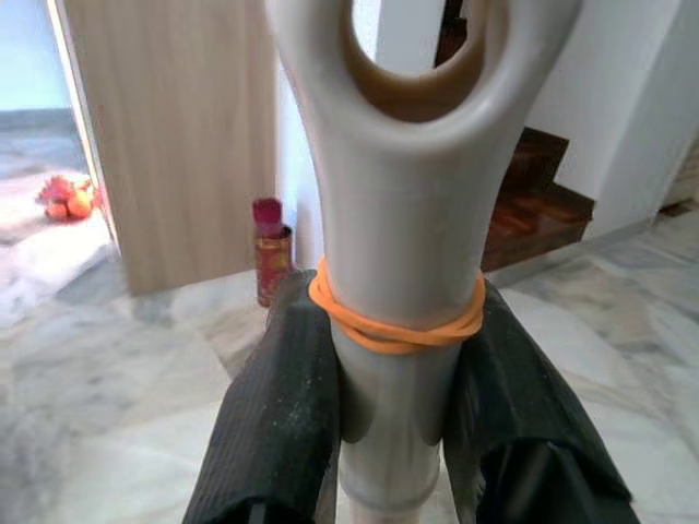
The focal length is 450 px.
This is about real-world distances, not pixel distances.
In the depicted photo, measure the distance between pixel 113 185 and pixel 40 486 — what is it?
0.65m

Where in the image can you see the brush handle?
[399, 283]

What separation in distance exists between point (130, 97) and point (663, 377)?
1487 mm

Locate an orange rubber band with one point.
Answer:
[400,335]

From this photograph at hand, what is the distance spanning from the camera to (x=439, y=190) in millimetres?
67

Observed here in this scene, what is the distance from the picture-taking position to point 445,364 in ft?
0.21

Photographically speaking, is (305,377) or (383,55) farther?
(383,55)

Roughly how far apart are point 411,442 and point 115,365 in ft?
3.73

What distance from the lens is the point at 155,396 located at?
0.97 m

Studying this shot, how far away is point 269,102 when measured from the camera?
1166 millimetres

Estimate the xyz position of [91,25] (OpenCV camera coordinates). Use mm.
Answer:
(-529, -475, 897)

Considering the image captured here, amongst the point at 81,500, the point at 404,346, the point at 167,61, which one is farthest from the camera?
the point at 167,61

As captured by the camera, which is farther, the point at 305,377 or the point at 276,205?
the point at 276,205

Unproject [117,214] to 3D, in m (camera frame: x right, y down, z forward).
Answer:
(-0.592, -0.114, 1.115)

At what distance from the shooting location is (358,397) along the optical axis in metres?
0.07

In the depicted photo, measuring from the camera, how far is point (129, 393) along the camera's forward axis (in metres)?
0.97

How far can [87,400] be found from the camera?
95.1 cm

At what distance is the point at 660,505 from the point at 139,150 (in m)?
1.34

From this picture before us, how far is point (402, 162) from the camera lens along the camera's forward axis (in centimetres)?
6.6
